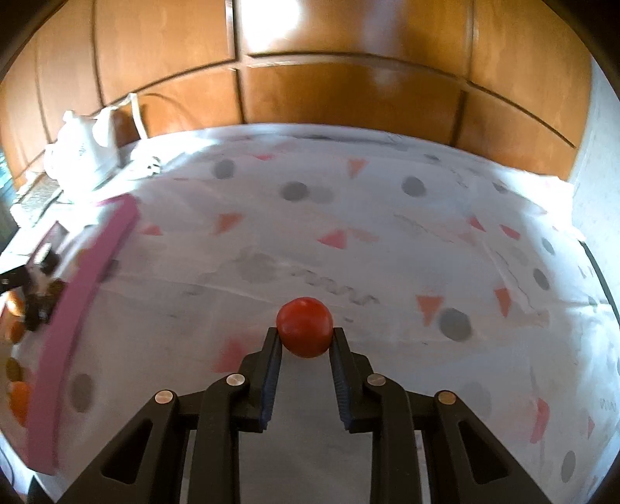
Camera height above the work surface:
0.133m.
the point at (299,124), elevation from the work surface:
0.032m.
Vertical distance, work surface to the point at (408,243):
0.000m.
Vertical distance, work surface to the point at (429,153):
0.019m.
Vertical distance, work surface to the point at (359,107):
0.069m.
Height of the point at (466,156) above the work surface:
0.030m.
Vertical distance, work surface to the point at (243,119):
0.039m.
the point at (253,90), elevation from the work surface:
0.097m.
